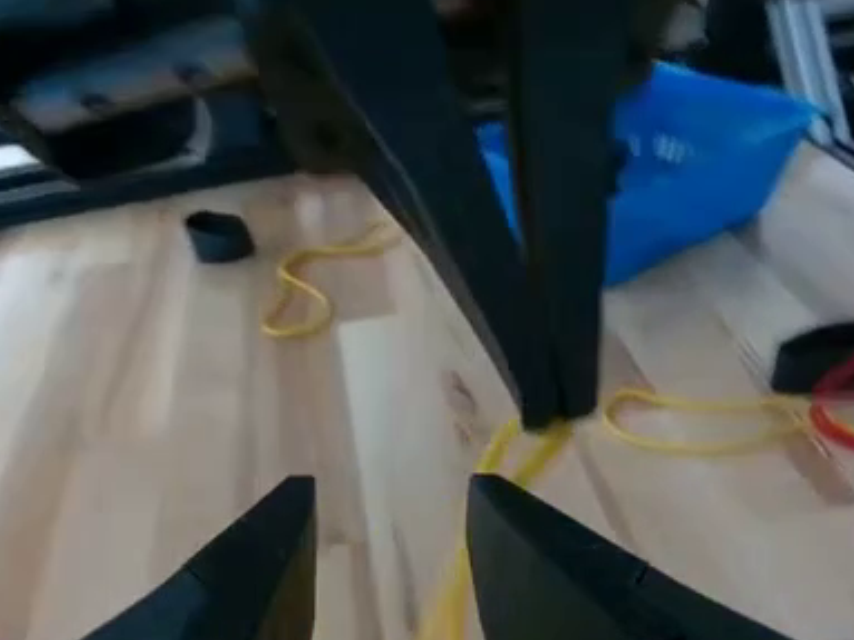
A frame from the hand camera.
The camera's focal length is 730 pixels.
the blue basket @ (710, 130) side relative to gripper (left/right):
right
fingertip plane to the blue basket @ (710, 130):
354 mm
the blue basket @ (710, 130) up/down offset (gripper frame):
up by 52 mm
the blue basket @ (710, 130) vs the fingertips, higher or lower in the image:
higher
